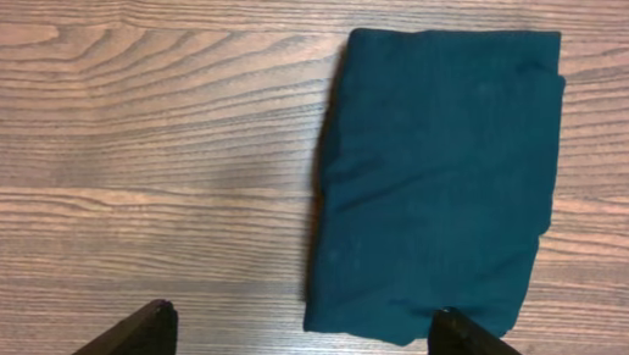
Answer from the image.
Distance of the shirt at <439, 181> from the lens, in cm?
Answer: 27.6 cm
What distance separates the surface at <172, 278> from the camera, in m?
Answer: 0.306 m
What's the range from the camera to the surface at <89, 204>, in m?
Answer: 0.301 m
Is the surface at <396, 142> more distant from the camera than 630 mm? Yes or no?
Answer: no
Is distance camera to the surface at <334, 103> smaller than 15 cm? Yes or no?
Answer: no
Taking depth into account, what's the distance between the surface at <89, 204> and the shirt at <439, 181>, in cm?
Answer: 26.2 cm
